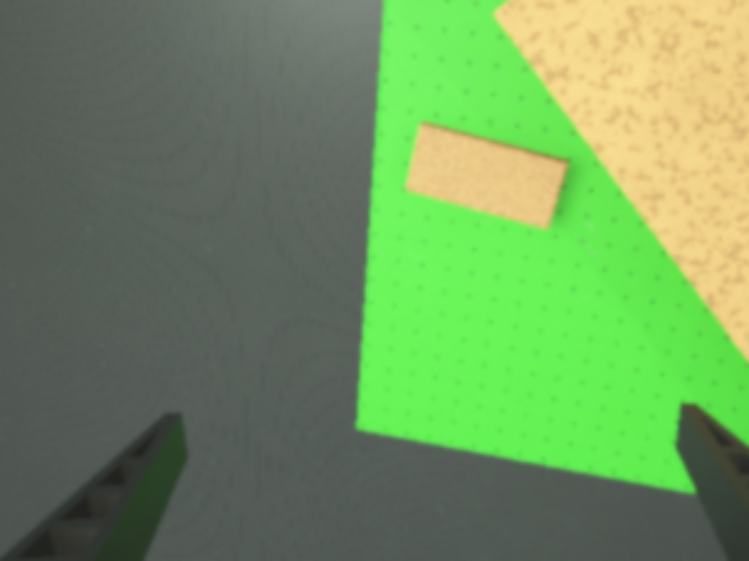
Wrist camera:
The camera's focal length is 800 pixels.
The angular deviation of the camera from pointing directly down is 27 deg.
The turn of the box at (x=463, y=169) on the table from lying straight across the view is 11 deg.
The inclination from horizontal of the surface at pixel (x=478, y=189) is 0 deg.
